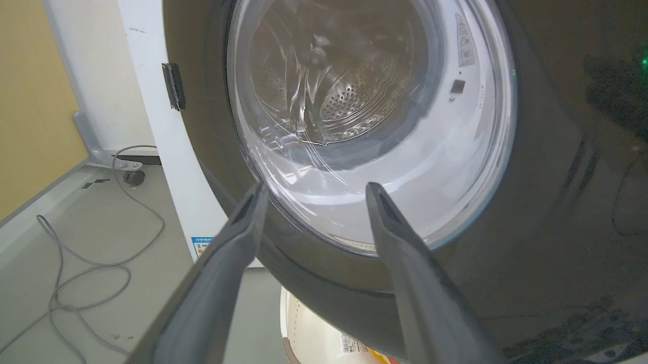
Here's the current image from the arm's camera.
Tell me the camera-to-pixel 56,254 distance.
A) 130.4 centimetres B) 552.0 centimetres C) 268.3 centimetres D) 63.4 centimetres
D
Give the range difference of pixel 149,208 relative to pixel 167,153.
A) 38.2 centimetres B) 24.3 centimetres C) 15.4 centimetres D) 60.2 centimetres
A
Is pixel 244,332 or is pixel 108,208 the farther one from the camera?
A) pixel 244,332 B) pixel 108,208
B
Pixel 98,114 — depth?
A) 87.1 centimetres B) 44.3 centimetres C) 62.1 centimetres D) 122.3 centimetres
A
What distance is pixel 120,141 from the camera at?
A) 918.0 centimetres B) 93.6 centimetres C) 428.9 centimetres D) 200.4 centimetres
B
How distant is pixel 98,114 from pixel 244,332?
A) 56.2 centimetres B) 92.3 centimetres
B
